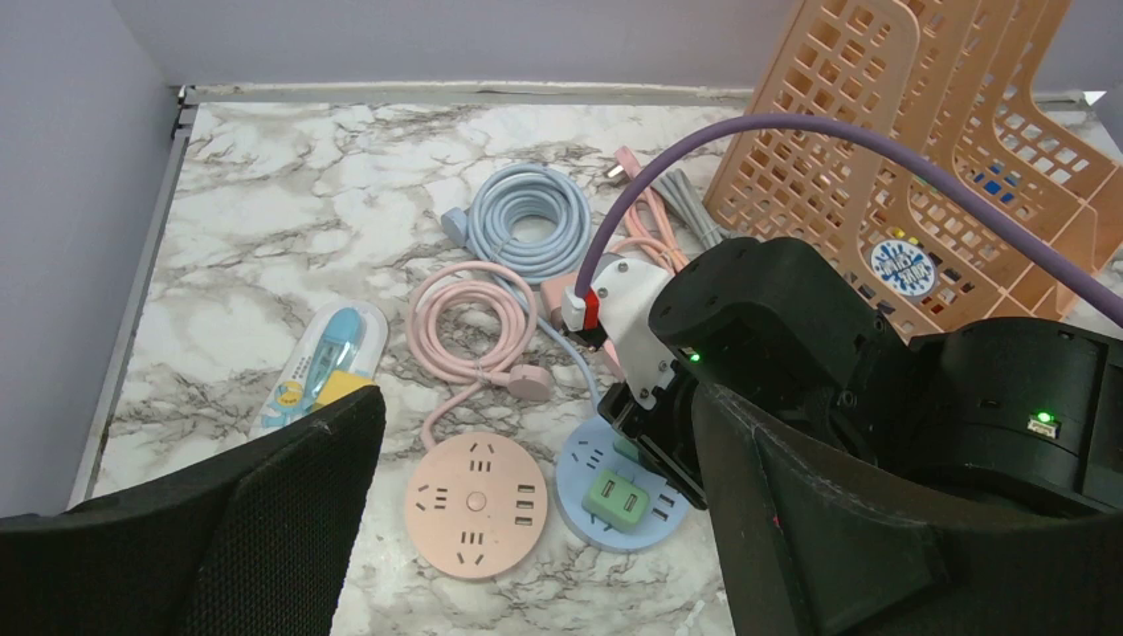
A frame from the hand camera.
Tell me the move, in the camera's own directions (left/right, up/down, forward/back), that brings the blue round socket hub at (591, 456) to where the green plug at (613, 500) is. (in metres) Use signs: + is right and down and forward. Answer in JSON. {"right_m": 0.013, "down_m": 0.017, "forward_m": -0.059}
Does the green plug measure less than 0.09 m in width? Answer in JSON. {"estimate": true}
